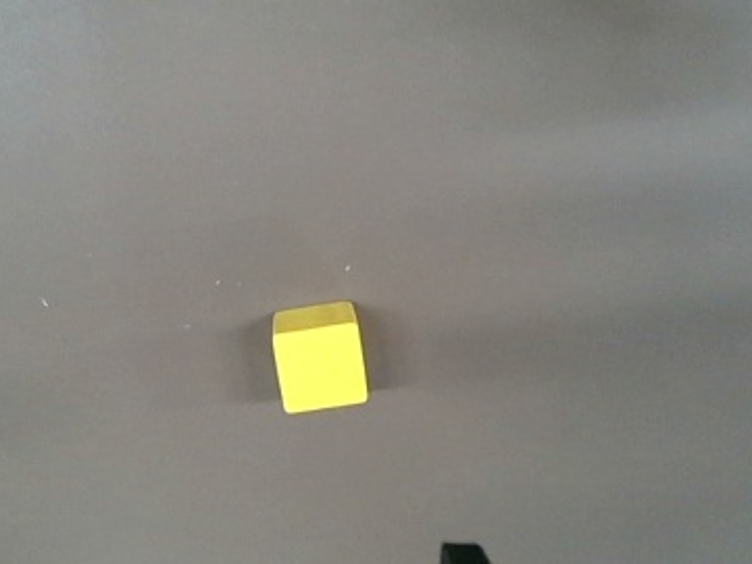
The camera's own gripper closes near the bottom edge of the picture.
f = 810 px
Is the block positioned less than 18 centimetres from the arm's fingertips?
No
